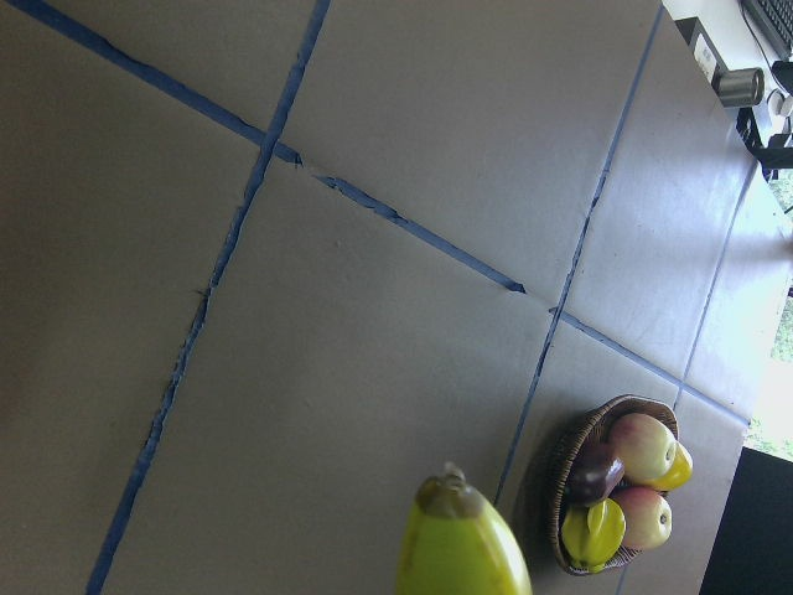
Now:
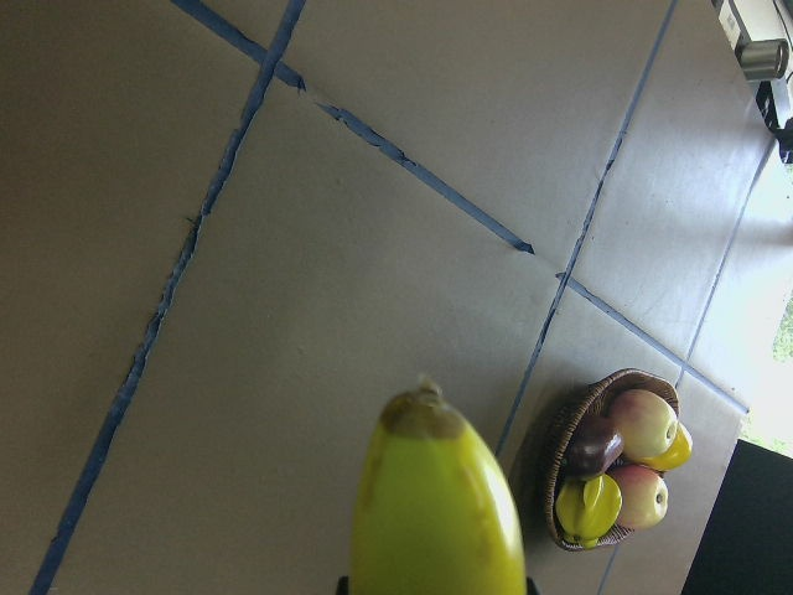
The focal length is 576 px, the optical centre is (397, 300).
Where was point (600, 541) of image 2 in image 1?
[607, 564]
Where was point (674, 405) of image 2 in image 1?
[672, 426]
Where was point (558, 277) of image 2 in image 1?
[550, 312]
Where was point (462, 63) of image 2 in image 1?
[448, 124]
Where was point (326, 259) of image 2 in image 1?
[328, 317]
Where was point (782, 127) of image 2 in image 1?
[765, 145]
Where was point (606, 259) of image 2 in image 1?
[597, 291]
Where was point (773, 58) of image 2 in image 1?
[750, 86]
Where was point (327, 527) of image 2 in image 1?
[339, 569]
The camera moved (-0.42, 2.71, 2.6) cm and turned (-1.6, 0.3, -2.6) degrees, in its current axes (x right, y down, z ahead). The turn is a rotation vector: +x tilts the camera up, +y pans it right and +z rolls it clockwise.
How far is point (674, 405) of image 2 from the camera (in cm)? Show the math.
Match in image 1: (672, 426)
Lens distortion: small
Without the rotation = (672, 426) rotated by (1.6, -0.3, 2.6) degrees = (661, 421)
Parallax in y = 421 - 405 = 16 px
Pixels from centre = 421 - 300 = 121 px
Depth = (focal length * move down - pixels from centre * move ahead) / parallax = (576 * 2.71 - 121 * 2.6) / 16 = (1560.96 - 314.6) / 16 = 1246.36 / 16 = 77.9 cm
